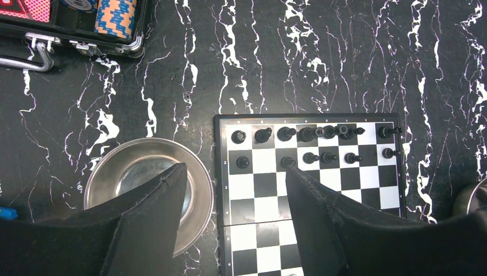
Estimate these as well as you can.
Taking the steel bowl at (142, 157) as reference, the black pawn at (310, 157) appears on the right side in the photo.
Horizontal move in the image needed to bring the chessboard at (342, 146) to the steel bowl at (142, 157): left.
